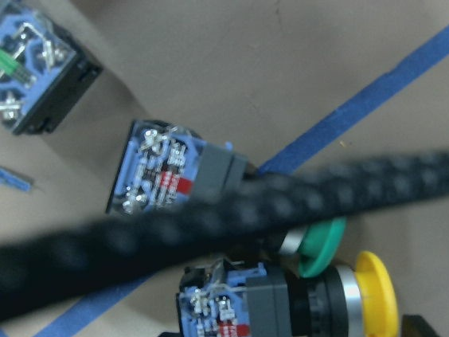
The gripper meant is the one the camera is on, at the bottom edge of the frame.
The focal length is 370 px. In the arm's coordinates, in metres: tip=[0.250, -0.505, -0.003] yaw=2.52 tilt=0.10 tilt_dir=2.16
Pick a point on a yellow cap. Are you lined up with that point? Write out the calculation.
Yellow cap: at (374, 280)
Going straight down, the gripper lands at: (285, 324)
Offset right in the picture ~ 0.028 m
Offset up in the picture ~ 0.029 m
Picture right, in the arm's axes = (cos(yaw), sin(yaw)) = (cos(2.52), sin(2.52)) = (-0.813, 0.582)
Picture up, in the arm's axes = (-sin(yaw), cos(yaw)) = (-0.582, -0.813)
Move = offset right * picture right + offset up * picture up = 0.028 * (-0.813, 0.582) + 0.029 * (-0.582, -0.813) = (-0.040, -0.007) m
Target = tip + move = (0.250, -0.505) + (-0.040, -0.007) = (0.210, -0.512) m
Length of the move = sqrt((-0.040)**2 + (-0.007)**2) = 0.041 m
Lined up (within 0.02 m)? 0.041 >= 0.02, so no
